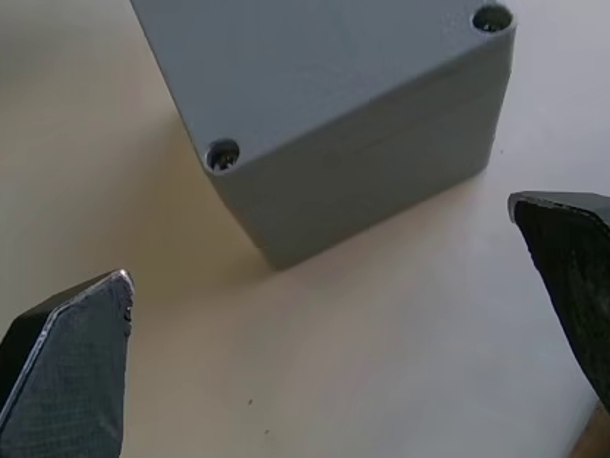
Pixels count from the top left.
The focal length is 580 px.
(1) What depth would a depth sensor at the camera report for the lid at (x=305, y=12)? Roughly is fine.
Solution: ~135 millimetres
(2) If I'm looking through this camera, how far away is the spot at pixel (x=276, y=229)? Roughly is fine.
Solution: ~149 millimetres
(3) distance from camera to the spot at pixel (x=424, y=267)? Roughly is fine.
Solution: ~164 millimetres
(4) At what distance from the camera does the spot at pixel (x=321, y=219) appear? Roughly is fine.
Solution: ~154 millimetres
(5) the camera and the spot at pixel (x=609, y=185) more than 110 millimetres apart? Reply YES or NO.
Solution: YES
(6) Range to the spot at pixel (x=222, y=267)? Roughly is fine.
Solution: ~175 millimetres
